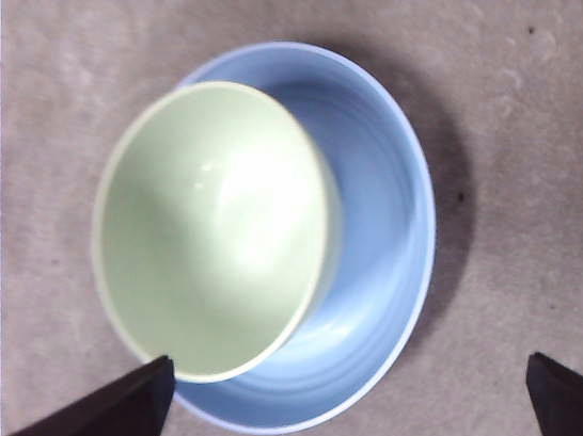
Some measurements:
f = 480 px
The Euclidean distance from the gripper fingertips to the blue plate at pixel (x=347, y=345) is 128mm.
In the photo, the green bowl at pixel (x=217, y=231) is found to the left of the gripper.
